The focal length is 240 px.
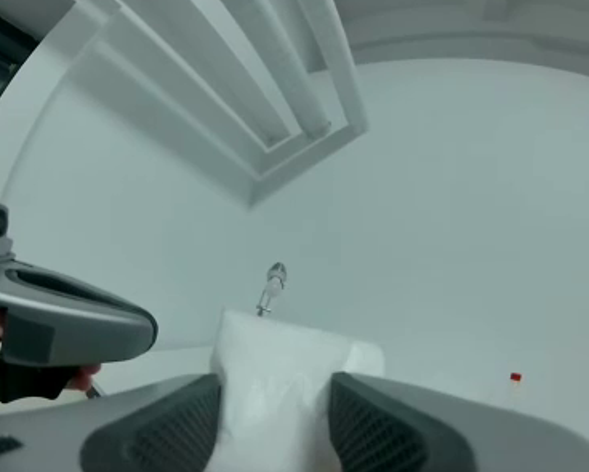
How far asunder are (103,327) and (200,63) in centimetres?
111.1

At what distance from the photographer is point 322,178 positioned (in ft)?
3.518

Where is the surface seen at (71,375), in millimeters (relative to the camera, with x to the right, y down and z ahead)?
(-137, 85, 99)

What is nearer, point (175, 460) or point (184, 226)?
point (175, 460)

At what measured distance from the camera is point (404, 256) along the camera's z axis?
2.719 feet

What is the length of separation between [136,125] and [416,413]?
92.2cm

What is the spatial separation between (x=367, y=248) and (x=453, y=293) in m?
0.338

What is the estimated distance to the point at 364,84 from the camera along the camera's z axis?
115.3 cm

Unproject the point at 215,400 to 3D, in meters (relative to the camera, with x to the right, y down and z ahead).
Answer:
(-0.035, 0.076, 0.093)

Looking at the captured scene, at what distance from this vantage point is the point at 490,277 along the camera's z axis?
2.250 ft

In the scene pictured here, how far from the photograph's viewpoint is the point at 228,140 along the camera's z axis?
3.412 ft

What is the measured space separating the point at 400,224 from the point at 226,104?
0.899 m

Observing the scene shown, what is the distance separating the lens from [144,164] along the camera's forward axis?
705mm

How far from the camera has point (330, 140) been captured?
1.124m

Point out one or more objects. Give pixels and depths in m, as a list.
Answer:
- tissue pack (272, 408): 0.098 m

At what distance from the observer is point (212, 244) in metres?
0.985

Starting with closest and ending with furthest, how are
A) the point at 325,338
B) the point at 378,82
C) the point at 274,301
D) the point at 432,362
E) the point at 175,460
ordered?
the point at 175,460, the point at 325,338, the point at 432,362, the point at 274,301, the point at 378,82

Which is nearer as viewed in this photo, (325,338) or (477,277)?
(325,338)
